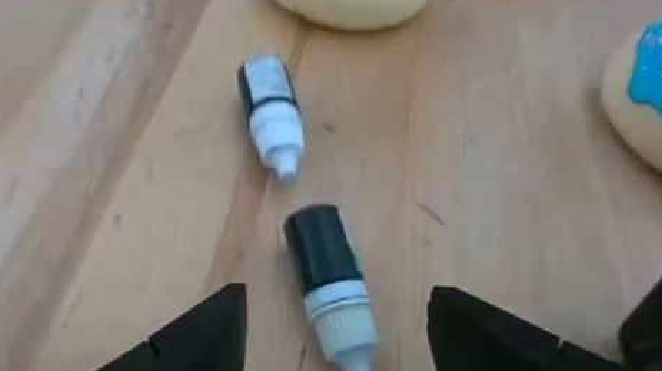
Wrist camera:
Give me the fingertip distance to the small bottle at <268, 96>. 7.9 centimetres
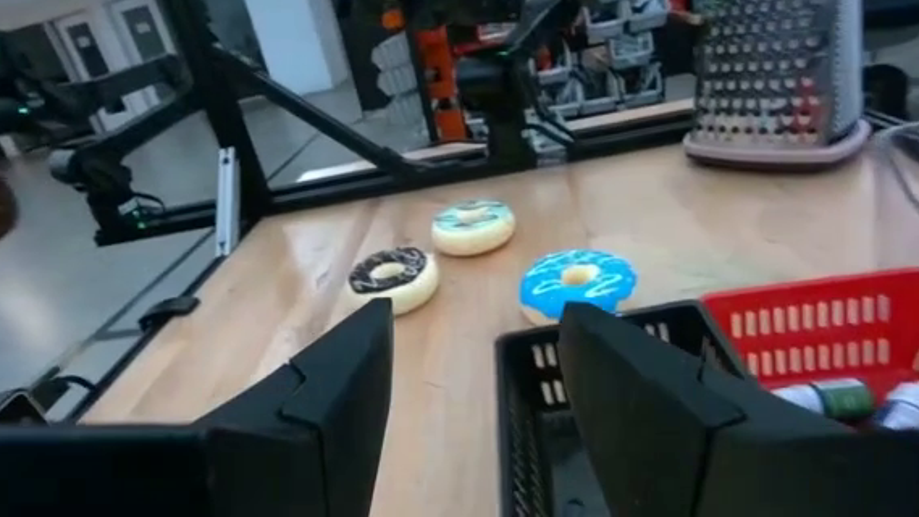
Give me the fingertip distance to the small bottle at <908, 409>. 25.3 centimetres
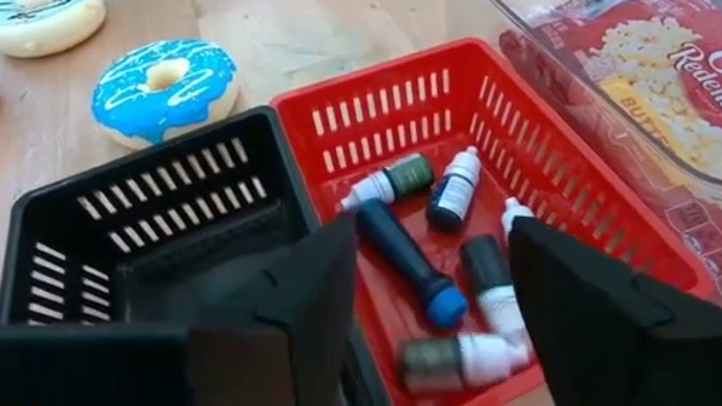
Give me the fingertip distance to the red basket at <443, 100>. 14.9 centimetres
